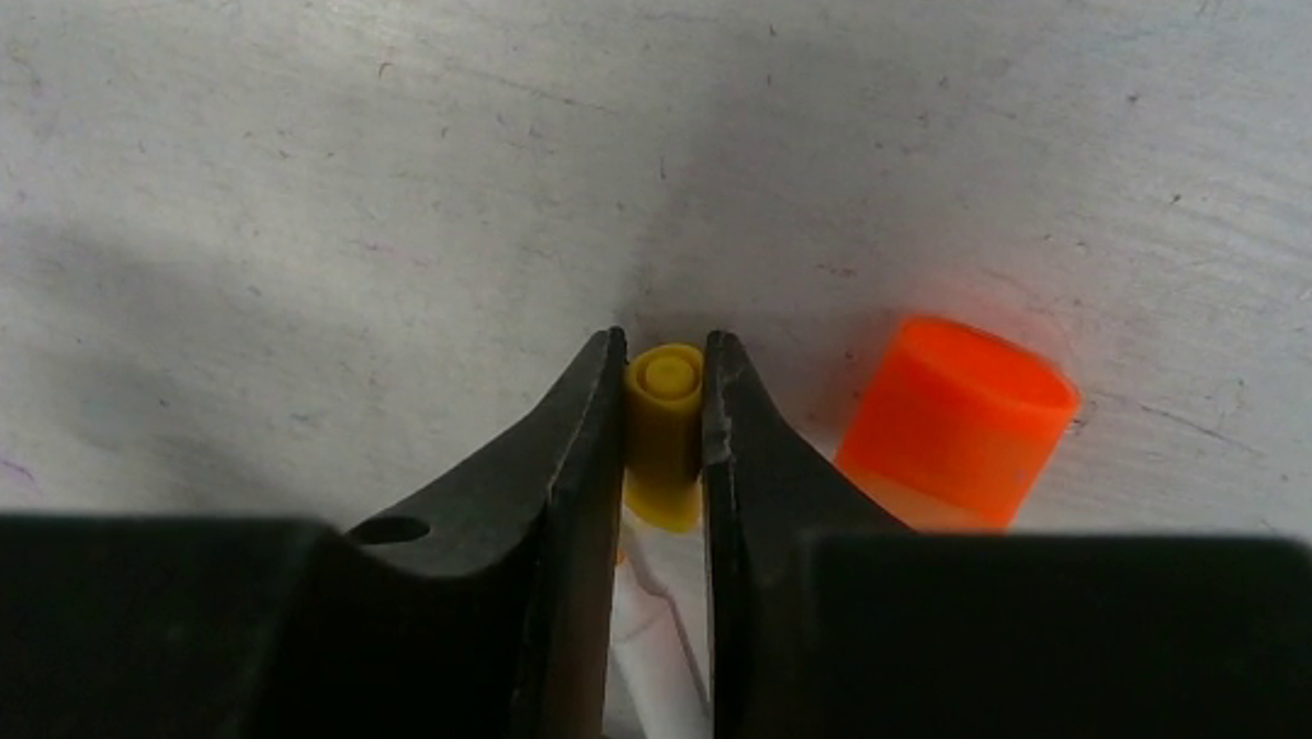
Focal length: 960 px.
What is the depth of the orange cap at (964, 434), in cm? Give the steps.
Physical size ≈ 2.5 cm
Opposite edges: (873, 380), (1034, 476)
Size in the image = √((1034 − 873)² + (476 − 380)²) = 187 px
Depth = focal length × physical size ÷ size in the image = 960 × 2.5 ÷ 187 = 12.8 cm
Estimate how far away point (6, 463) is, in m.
0.220
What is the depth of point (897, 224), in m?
0.132
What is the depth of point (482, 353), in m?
0.164
